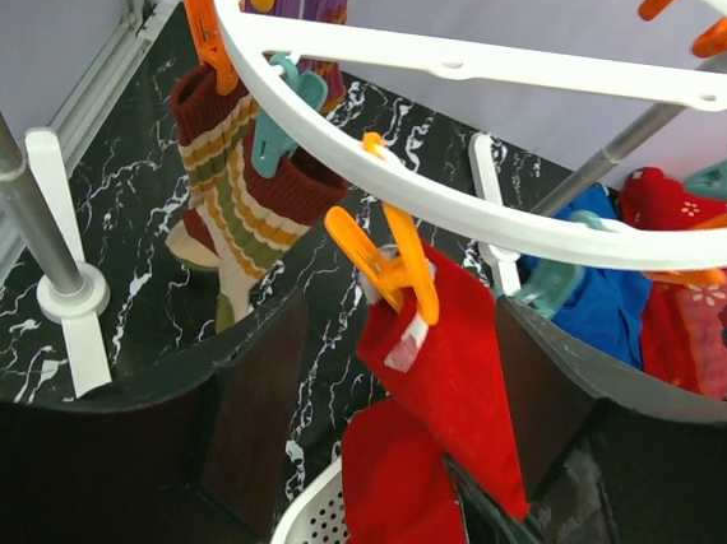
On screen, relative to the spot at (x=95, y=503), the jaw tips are higher.
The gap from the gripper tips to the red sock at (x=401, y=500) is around 0.163m.
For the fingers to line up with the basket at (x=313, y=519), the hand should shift 0.097m left.
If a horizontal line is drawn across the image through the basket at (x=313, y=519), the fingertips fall above it.
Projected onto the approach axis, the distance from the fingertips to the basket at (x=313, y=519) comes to 0.028m.
